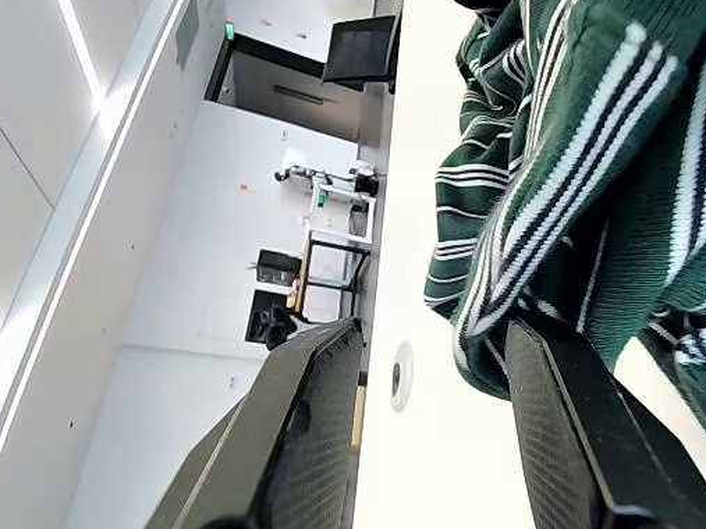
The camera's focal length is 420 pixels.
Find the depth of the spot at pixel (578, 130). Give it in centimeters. 6.5
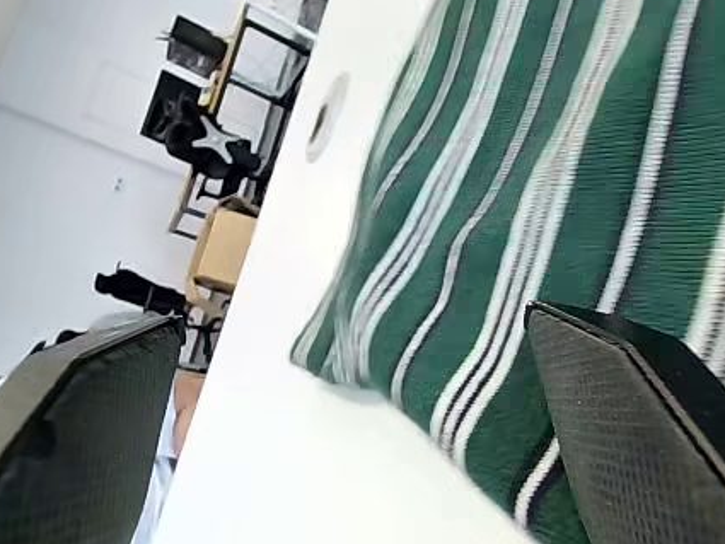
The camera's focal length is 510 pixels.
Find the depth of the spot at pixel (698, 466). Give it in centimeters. 5.7
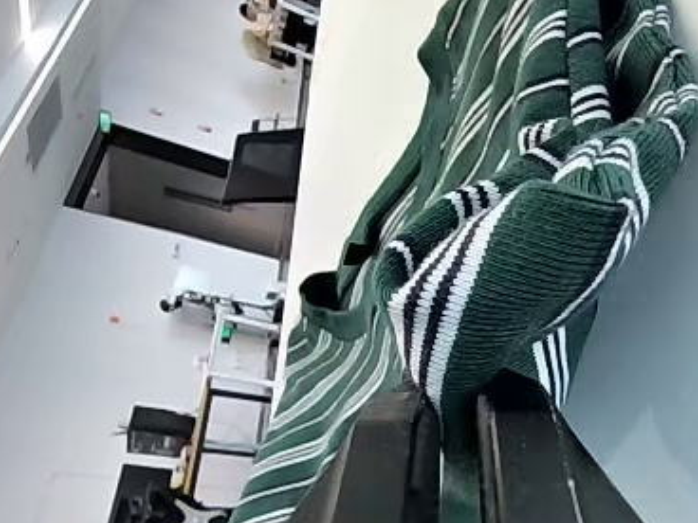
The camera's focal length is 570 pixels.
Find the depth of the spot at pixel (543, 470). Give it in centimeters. 6.0
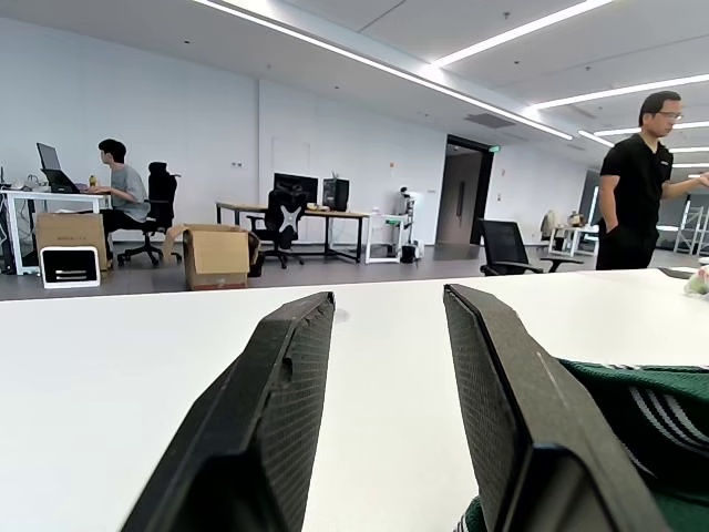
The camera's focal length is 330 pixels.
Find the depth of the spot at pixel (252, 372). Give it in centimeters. 6.2
